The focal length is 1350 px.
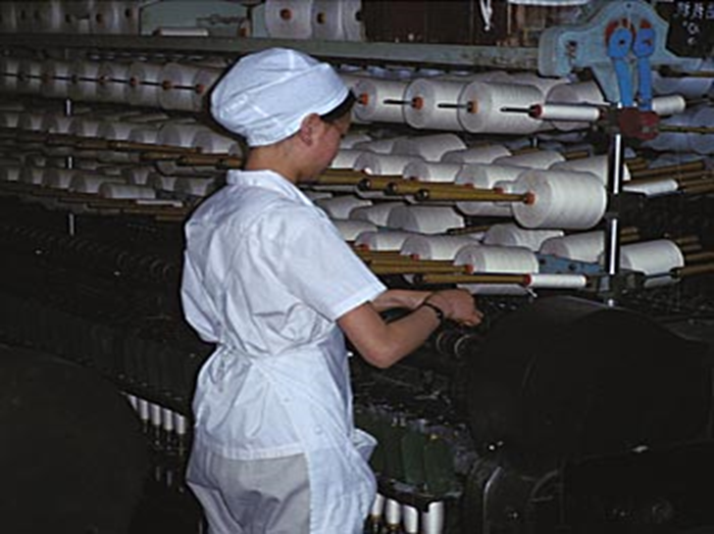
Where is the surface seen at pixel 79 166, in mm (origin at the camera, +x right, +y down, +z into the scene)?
(-1103, -402, 5371)

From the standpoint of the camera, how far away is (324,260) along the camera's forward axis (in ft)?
7.86

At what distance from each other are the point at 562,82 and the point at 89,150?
1958 mm

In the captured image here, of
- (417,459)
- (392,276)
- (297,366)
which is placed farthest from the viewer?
(392,276)

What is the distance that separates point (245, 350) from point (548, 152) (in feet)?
4.10

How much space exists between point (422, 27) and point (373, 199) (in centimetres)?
78

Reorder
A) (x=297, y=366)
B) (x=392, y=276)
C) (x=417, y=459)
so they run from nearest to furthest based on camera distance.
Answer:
(x=297, y=366) < (x=417, y=459) < (x=392, y=276)

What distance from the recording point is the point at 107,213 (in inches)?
185

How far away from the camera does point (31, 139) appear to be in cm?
496

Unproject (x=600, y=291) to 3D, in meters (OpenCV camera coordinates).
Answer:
(0.54, 0.05, 3.00)

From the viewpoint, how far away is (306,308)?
8.06 ft

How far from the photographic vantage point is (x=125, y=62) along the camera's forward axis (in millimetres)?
4875

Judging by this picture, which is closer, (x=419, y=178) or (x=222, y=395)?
(x=222, y=395)

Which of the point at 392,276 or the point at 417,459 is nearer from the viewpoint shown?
the point at 417,459

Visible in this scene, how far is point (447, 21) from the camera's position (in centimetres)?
326

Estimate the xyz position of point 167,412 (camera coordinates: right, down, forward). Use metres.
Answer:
(-0.58, 0.44, 4.12)

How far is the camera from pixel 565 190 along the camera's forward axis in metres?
3.02

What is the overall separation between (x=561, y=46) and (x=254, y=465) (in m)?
1.05

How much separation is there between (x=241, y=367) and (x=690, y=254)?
4.36 ft

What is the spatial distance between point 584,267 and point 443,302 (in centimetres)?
68

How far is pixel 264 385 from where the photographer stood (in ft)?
8.23

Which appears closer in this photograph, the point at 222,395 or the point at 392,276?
the point at 222,395

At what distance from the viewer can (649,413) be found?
2.66m
